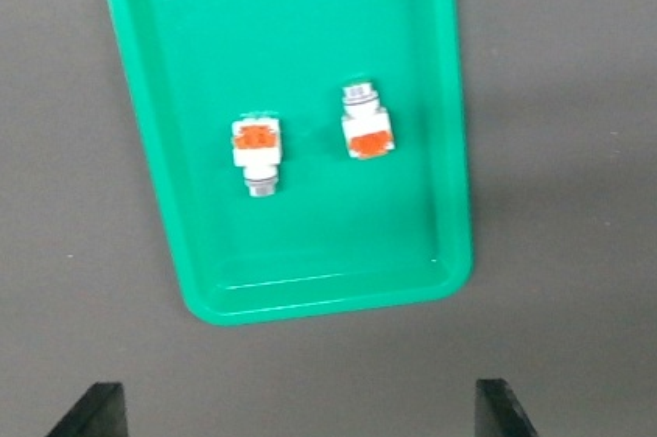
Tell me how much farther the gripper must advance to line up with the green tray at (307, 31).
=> Approx. 34.8 centimeters.
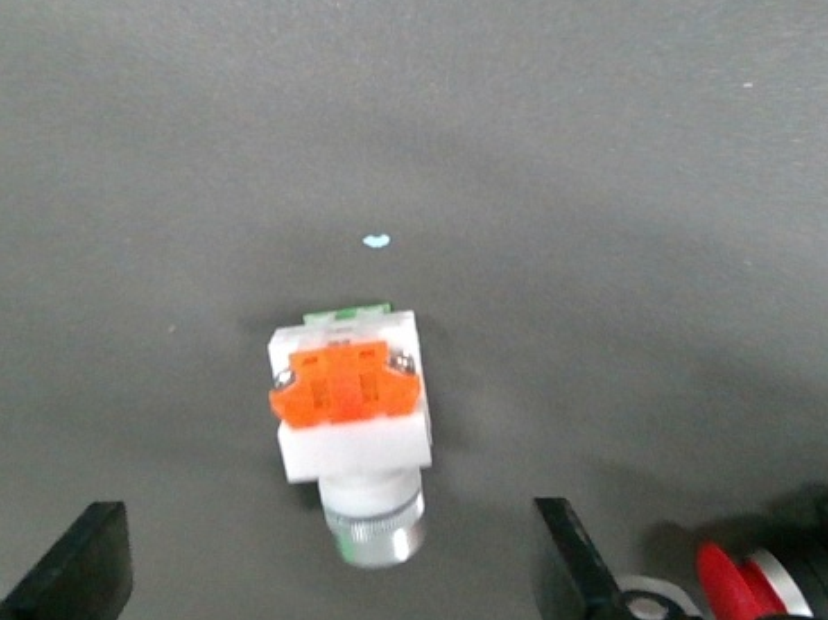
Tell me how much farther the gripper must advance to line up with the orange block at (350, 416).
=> Approx. 0.8 centimeters.
